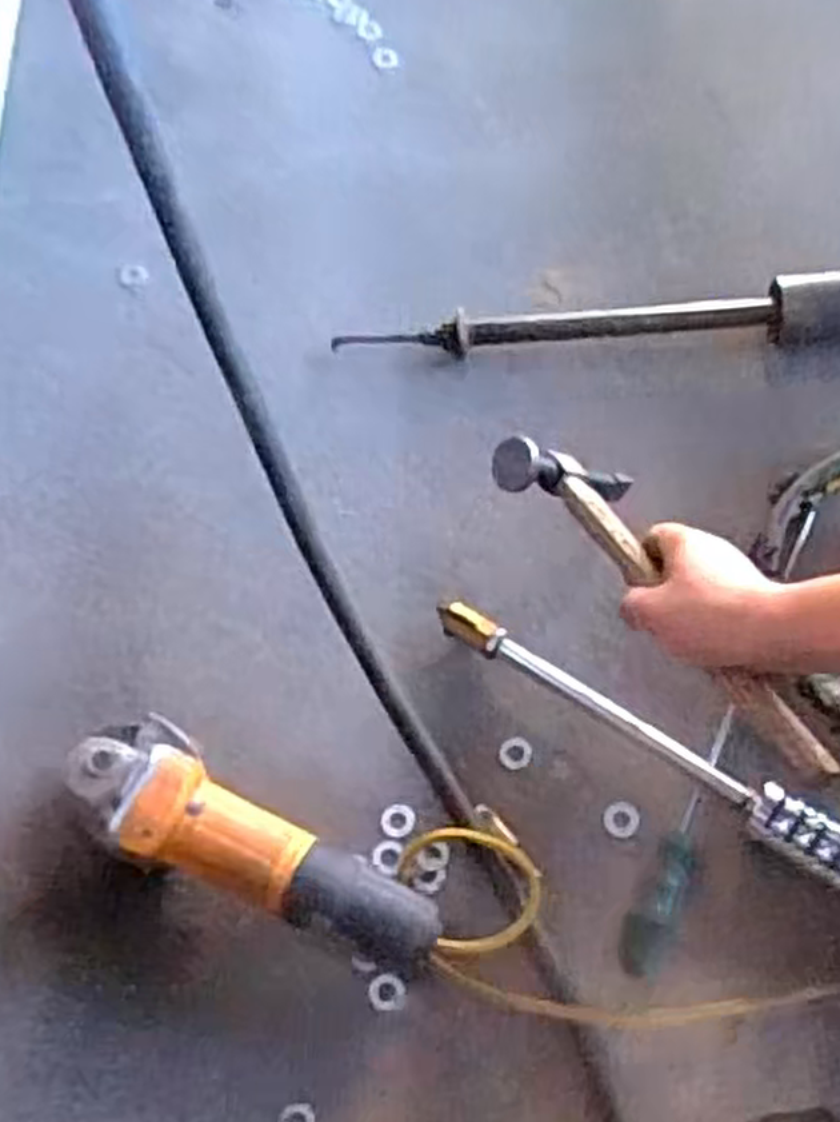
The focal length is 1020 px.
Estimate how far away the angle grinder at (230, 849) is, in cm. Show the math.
Edges: (73, 748), (417, 972)
True span ~ 26.9 cm
Span in the image = sqrt((417 - 73)**2 + (972 - 748)**2) = 411 px
Distance from the camera = focal length * true span / span in the image = 1020 * 26.9 / 411 = 66.8 cm
